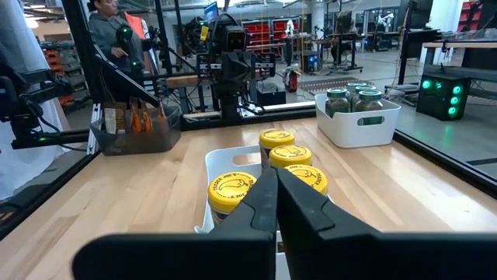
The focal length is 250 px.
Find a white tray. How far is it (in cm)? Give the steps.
Pixel: (351, 135)
Endpoints: (318, 119), (395, 126)
Apparent size = √((395 - 318)² + (126 - 119)²) = 77 px
True size ≈ 17.9 cm
Depth = focal length × true size / apparent size = 250 × 17.9 / 77 = 58.1 cm
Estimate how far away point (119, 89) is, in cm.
69.3
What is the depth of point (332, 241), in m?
0.06
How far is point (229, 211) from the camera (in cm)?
21.7
